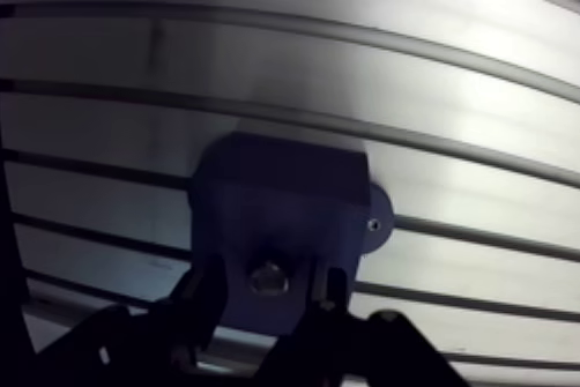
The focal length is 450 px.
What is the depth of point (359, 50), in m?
0.213
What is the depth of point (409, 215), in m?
0.256
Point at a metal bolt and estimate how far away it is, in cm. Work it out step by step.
Location: (268, 281)
Endpoints: (250, 278), (287, 278)
Apparent span = 287 - 250 = 37 px
Actual span ≈ 1.6 cm
Depth = focal length * actual span / apparent span = 450 * 1.6 / 37 = 19.5 cm
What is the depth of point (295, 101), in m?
0.226
